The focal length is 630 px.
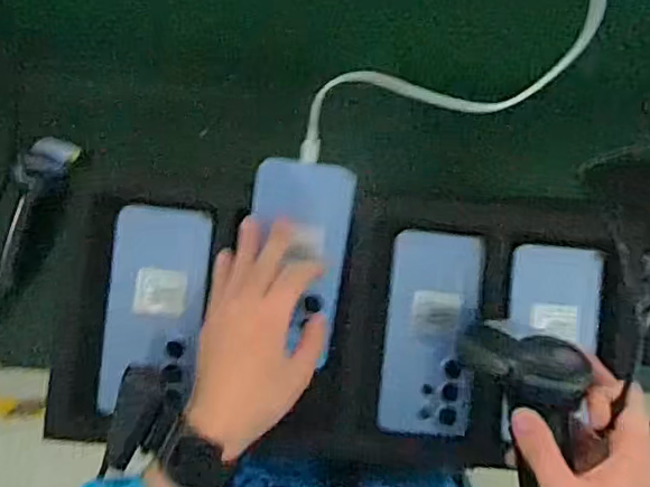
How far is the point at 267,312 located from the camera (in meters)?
0.44

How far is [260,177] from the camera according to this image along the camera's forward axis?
20.00 inches

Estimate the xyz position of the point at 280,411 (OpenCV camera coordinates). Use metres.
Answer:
(-0.031, 0.116, 0.436)

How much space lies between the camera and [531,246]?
554 millimetres

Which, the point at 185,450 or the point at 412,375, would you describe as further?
the point at 412,375

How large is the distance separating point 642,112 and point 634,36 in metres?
0.10

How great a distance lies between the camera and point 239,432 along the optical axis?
41.9cm

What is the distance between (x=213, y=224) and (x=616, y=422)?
327 millimetres

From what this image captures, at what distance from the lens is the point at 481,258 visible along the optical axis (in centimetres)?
55.6

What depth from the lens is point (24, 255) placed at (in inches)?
27.05

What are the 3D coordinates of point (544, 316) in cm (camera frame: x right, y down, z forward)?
(18.6, 6.2, 55.3)

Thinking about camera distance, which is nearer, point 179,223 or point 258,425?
point 258,425

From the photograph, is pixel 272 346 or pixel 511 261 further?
pixel 511 261

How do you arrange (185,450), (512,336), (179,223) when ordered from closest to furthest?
(185,450) < (512,336) < (179,223)

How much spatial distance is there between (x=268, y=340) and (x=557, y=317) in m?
0.26

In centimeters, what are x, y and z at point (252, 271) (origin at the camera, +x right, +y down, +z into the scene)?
(-5.5, 2.1, 47.7)

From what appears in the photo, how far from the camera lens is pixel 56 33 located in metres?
0.71

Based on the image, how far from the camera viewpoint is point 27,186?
0.68m

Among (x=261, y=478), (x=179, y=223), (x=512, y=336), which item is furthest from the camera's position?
(x=261, y=478)

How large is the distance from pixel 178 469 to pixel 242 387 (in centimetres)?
6.5

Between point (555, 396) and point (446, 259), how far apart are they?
0.15 m

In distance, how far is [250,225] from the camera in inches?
19.94

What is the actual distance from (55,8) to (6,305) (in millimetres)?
347
